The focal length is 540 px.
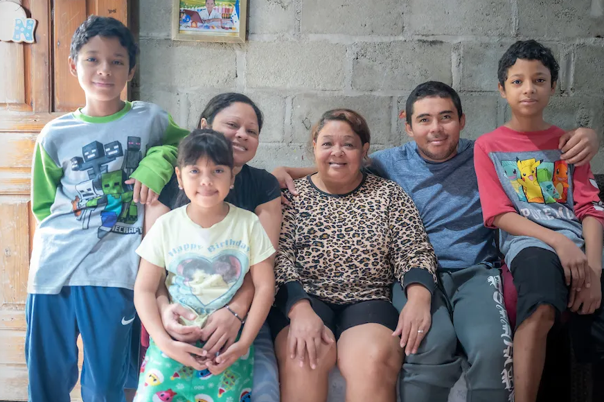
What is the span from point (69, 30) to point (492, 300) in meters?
1.99

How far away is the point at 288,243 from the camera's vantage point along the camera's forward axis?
175cm

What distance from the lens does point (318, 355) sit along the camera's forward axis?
1.55 metres

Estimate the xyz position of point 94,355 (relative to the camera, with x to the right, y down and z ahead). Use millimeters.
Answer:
(-601, 449, 1612)

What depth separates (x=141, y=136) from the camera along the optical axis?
1684 mm

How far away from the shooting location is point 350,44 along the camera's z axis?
7.68 feet

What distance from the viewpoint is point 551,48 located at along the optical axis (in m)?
2.30

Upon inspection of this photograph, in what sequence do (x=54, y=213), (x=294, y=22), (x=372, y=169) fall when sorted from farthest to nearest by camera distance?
(x=294, y=22) → (x=372, y=169) → (x=54, y=213)

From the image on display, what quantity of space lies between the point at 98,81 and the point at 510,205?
1352 millimetres

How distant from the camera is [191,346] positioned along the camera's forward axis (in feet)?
4.74

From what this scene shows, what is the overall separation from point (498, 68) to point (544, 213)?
691mm

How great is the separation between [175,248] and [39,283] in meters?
0.43

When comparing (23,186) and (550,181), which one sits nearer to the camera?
(550,181)

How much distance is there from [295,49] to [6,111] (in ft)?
4.14

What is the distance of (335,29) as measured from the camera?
7.68 ft

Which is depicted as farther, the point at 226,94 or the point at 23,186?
the point at 23,186

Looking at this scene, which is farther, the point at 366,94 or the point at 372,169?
the point at 366,94

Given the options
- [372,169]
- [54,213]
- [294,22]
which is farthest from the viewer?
[294,22]

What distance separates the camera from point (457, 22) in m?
2.31

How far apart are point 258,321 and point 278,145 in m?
1.09

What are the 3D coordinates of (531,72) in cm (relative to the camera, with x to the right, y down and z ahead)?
(78, -43, 177)

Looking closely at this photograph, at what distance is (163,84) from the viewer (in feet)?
7.91

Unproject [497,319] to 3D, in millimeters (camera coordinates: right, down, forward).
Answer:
(587, 354, 1600)
